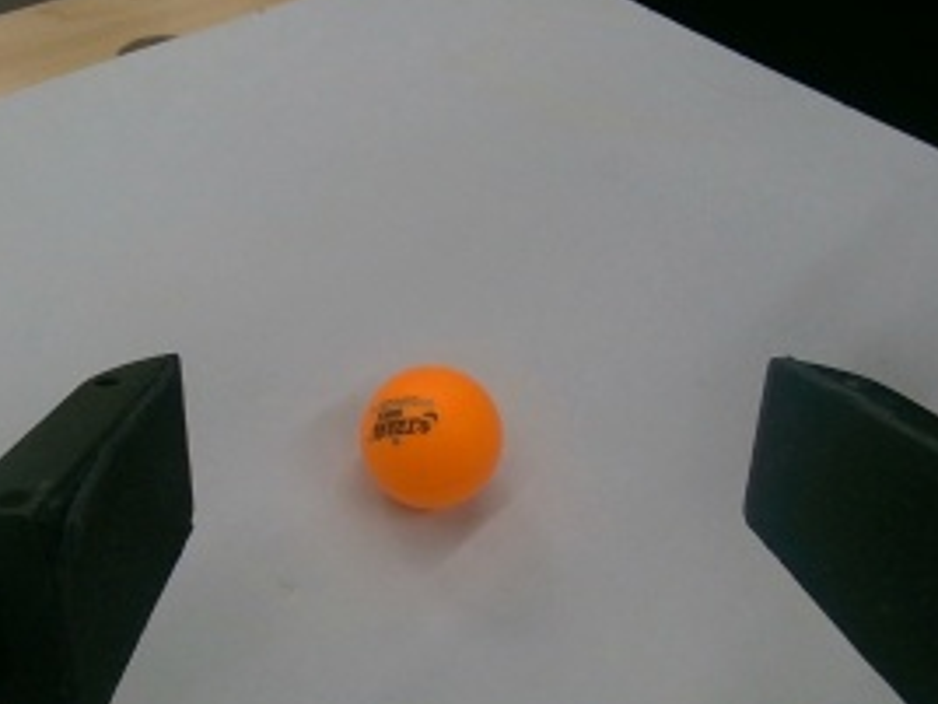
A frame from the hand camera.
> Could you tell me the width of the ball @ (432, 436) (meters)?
0.038 m.
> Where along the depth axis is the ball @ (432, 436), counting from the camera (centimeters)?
19.8 cm.
